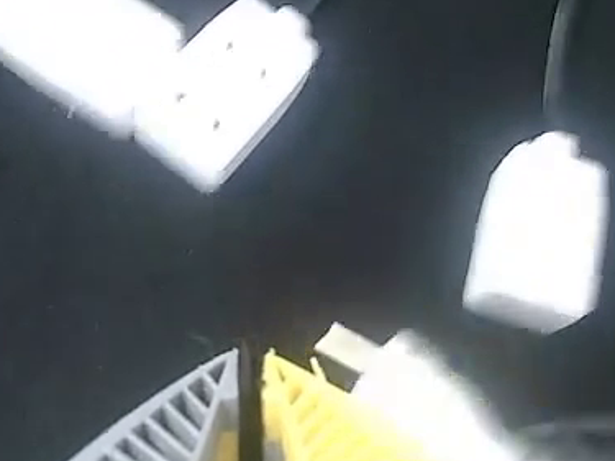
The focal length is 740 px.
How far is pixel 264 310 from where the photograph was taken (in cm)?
20.6

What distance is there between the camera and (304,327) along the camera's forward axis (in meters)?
0.206

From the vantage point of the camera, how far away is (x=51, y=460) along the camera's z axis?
189 mm

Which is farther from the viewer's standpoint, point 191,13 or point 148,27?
point 191,13

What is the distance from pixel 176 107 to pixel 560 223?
0.359 feet

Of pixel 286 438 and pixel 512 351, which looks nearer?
pixel 286 438

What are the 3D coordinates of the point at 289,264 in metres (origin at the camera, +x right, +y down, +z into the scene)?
(-0.005, 0.010, 0.210)

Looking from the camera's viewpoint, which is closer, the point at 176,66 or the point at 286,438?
the point at 286,438

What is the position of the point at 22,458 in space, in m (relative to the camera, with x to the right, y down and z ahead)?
(-0.072, 0.057, 0.188)

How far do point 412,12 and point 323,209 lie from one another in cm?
7.2

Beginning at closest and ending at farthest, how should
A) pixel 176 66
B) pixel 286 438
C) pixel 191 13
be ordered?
pixel 286 438, pixel 176 66, pixel 191 13

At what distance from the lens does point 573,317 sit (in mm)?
201

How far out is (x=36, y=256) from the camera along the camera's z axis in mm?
202

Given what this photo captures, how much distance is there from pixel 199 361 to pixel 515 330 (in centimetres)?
9.1

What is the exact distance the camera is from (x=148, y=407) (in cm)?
10.6

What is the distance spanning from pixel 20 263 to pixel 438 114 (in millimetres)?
128

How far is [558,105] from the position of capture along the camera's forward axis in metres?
0.235

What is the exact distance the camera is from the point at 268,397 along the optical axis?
0.362ft

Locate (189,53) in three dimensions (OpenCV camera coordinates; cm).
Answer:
(-3.1, -4.7, 20.1)

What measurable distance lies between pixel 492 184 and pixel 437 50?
47mm

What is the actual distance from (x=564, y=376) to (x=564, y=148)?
0.215 feet

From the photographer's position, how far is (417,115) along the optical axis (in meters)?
0.228

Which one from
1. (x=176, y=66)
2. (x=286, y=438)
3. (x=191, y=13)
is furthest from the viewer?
(x=191, y=13)
